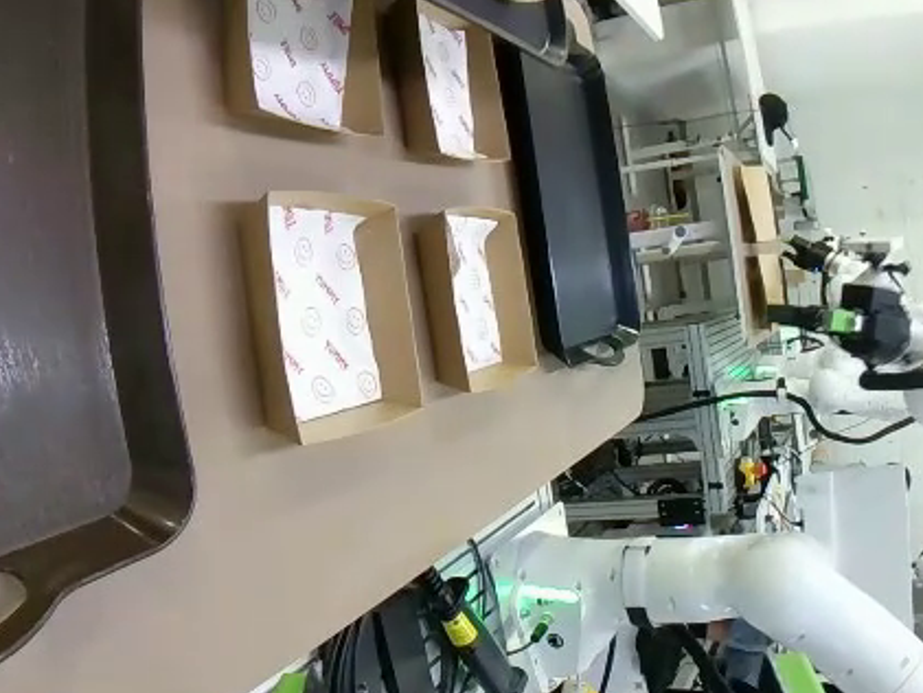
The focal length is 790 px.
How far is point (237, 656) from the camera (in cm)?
39.4
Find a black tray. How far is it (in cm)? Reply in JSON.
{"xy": [27, 433], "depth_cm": 28.5}
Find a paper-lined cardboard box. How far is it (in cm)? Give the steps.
Position in the image: (334, 323)
Edge pixels: (315, 194), (347, 436)
Size in the image = sqrt((347 - 315)**2 + (436 - 194)**2) = 244 px
Actual size ~ 15.6 cm
Depth = focal length * actual size / size in the image = 790 * 15.6 / 244 = 50.5 cm
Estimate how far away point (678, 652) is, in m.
2.53
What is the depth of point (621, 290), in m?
1.02
